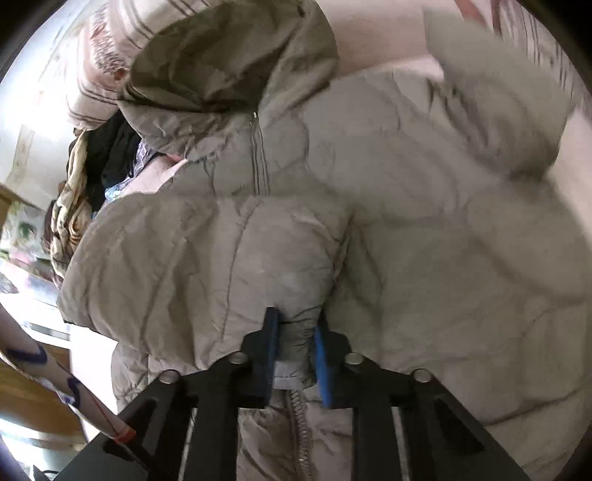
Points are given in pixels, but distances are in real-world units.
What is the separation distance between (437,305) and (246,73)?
326 mm

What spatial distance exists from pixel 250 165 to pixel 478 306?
240 millimetres

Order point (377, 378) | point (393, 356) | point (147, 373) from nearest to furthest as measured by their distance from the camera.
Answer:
point (377, 378) < point (393, 356) < point (147, 373)

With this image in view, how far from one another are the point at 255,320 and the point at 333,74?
0.305 m

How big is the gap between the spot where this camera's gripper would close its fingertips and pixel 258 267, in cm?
3.6

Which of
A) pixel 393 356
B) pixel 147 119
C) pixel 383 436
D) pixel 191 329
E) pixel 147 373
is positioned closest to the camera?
pixel 383 436

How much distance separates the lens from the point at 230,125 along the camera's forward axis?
0.266m

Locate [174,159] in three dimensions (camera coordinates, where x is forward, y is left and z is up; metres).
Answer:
(0.409, 0.255, 0.206)

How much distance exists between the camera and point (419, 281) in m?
0.120

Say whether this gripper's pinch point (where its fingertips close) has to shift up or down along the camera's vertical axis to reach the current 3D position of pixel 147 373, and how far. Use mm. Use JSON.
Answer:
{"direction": "down", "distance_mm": 84}

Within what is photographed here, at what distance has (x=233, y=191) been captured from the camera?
225 mm

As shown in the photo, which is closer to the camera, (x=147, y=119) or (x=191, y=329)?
(x=191, y=329)

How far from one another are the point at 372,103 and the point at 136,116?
0.973 feet

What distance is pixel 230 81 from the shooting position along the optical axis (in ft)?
0.748

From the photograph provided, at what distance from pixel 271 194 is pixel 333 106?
0.128m

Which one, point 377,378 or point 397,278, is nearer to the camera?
point 377,378

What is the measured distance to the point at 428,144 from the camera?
6.08 inches

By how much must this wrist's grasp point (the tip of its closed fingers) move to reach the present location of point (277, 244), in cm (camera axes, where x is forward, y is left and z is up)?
(0.3, 1.0, 4.3)

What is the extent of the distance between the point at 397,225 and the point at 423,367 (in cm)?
9.3

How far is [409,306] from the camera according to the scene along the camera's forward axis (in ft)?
0.383

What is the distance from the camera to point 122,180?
1.428 ft

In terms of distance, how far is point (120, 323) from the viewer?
0.134m

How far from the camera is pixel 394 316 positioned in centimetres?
11.9

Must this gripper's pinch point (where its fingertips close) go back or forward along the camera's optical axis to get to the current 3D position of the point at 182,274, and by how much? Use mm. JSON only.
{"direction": "forward", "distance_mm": 26}

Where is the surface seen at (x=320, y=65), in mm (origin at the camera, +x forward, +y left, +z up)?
(215, -36, 244)

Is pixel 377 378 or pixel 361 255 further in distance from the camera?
pixel 361 255

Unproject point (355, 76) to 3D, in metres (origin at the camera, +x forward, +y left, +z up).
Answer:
(0.224, -0.083, 0.237)
